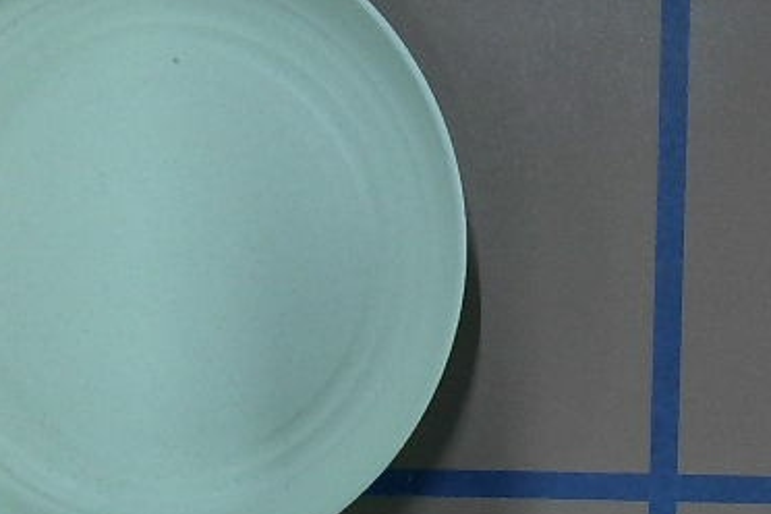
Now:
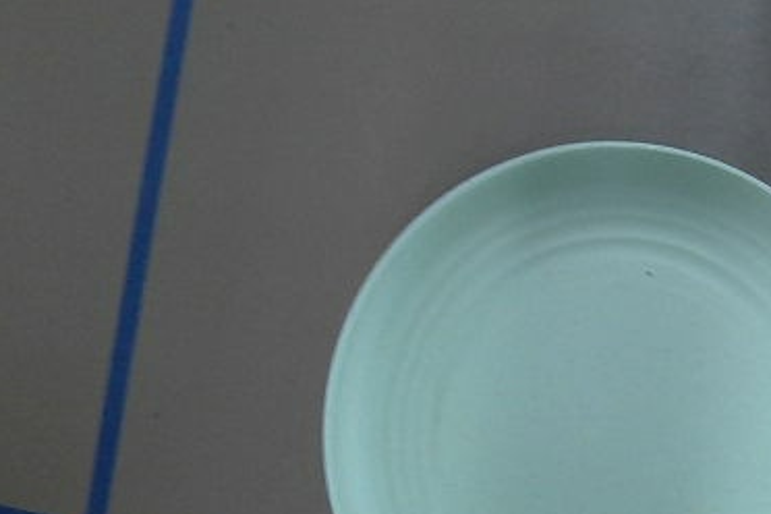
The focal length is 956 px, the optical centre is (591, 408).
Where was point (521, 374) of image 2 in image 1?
[46, 195]
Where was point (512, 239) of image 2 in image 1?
[7, 39]
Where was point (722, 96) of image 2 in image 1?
out of view
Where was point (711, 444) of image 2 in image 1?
[270, 243]
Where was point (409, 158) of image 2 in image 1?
out of view
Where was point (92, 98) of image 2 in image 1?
out of view
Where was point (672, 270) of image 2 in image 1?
[197, 54]
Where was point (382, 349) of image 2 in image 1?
out of view
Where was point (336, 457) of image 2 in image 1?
out of view
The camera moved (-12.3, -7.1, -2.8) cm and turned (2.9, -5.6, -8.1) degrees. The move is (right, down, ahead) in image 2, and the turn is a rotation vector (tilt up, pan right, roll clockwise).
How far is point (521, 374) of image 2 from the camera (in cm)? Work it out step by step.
In image 1: (46, 195)
Lens distortion: small
Without the rotation = (46, 195) rotated by (-2.9, 5.6, 8.1) degrees = (198, 190)
Parallax in x = 198 − 521 = -323 px
Pixels from centre = 198 − 591 = -393 px
Depth = (focal length × move right − pixels from centre × move ahead) / parallax = (956 × (-12.3) − (-393) × (-2.8)) / (-323) = (-11758.8 − 1100.4) / (-323) = -12859.2 / (-323) = 39.8 cm
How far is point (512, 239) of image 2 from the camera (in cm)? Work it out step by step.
In image 1: (7, 39)
Lens distortion: small
Without the rotation = (7, 39) rotated by (-2.9, 5.6, 8.1) degrees = (187, 44)
Parallax in x = 187 − 512 = -325 px
Pixels from centre = 187 − 591 = -404 px
Depth = (focal length × move right − pixels from centre × move ahead) / parallax = (956 × (-12.3) − (-404) × (-2.8)) / (-325) = (-11758.8 − 1131.2) / (-325) = -12890 / (-325) = 39.7 cm
